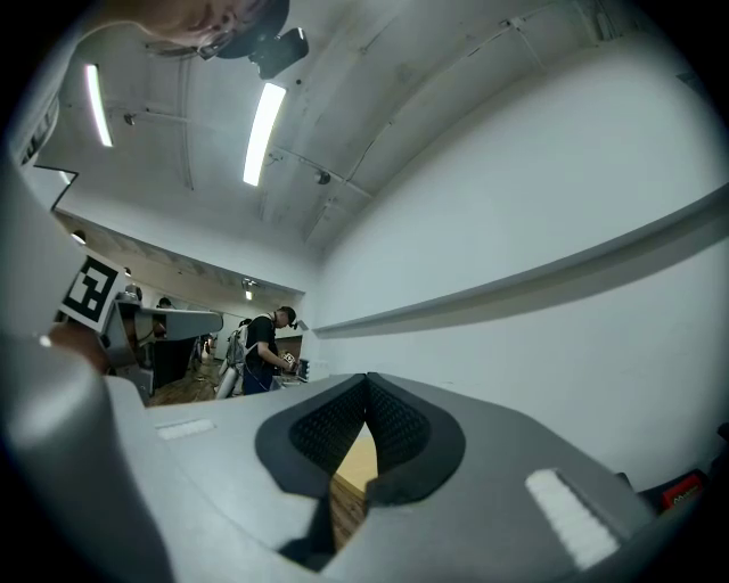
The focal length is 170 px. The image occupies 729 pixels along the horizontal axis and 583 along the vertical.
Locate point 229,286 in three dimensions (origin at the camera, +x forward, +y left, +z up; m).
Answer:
(5.325, 5.030, 0.078)

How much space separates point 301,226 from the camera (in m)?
2.980

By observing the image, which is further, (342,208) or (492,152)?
(342,208)

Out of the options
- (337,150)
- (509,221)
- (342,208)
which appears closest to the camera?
(509,221)

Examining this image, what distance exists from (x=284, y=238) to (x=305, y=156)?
1560 mm

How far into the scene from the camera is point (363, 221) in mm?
2066

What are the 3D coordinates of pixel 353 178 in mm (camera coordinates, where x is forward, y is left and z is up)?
(1813, 153, 1297)

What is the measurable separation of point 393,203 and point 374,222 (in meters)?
0.317

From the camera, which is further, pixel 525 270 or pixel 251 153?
pixel 251 153

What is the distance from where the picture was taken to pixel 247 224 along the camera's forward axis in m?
2.572

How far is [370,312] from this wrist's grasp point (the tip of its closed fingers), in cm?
133.8

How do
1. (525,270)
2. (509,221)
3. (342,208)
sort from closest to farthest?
(525,270) < (509,221) < (342,208)

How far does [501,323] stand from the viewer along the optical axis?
28.82 inches

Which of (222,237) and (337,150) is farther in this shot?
(222,237)

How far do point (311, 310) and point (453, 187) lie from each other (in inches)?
102.24

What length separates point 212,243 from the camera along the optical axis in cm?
218.3

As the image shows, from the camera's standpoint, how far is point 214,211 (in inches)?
89.87

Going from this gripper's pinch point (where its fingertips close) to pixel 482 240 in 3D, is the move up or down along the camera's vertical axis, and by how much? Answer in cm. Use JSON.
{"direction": "up", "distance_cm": 30.2}

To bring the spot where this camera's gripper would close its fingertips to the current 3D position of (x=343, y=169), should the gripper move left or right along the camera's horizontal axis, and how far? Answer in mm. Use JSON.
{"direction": "left", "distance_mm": 283}

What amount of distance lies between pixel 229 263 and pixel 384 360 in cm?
268.0

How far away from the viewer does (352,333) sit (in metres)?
1.885

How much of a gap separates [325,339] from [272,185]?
2.348 m

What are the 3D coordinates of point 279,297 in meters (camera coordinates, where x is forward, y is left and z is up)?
(5.645, 3.055, -0.326)

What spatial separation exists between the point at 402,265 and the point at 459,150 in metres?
1.031

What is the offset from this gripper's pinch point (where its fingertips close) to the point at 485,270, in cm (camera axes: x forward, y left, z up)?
(63.0, -58.6, 14.1)

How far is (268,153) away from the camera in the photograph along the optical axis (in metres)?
1.543

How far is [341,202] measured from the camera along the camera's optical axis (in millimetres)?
2159
